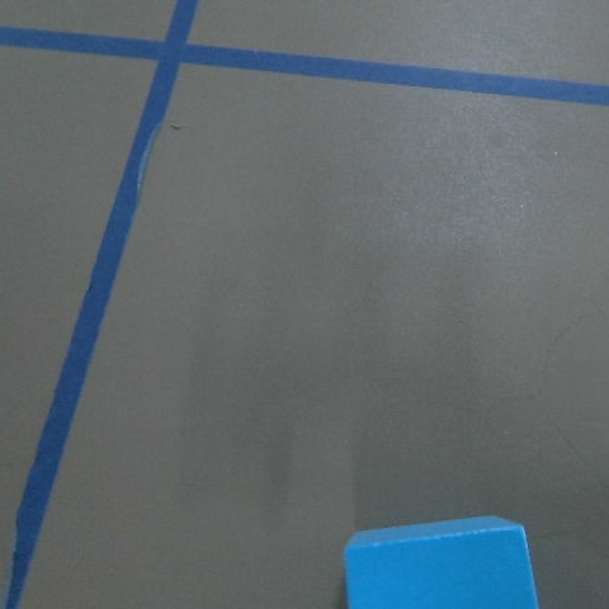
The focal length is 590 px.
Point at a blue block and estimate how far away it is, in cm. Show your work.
Pixel: (470, 563)
Edge pixels: (347, 562), (529, 562)
Size in the image = 529 − 347 = 182 px
Actual size ≈ 4.7 cm
Distance = focal length × actual size / size in the image = 590 × 4.7 / 182 = 15.2 cm
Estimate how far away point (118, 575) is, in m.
0.200
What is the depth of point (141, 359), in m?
0.222
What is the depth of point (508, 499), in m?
0.206
